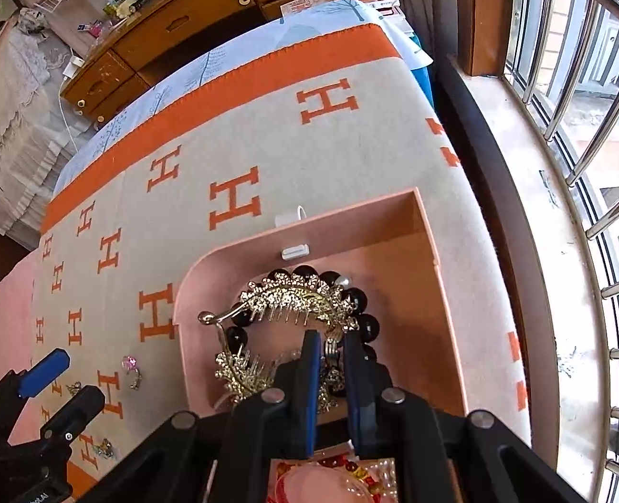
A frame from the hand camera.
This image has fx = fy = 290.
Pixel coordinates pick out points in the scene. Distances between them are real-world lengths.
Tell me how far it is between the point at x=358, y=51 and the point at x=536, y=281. 51.1 cm
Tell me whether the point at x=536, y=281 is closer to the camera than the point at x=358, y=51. no
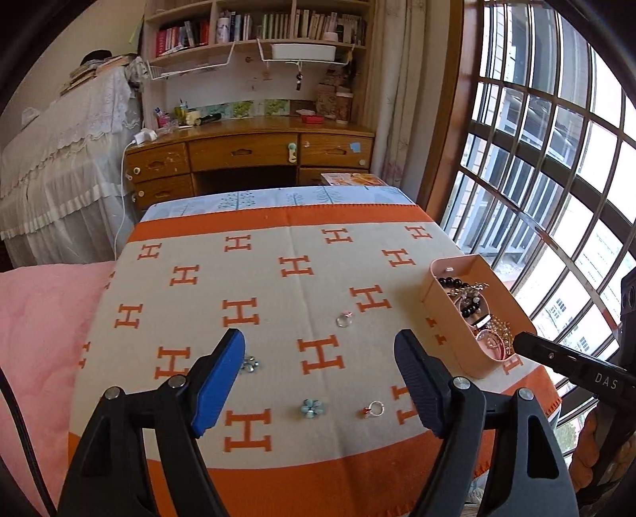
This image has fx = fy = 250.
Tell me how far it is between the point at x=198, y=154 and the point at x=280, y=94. 69.9 cm
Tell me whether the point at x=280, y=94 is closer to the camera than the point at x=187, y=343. no
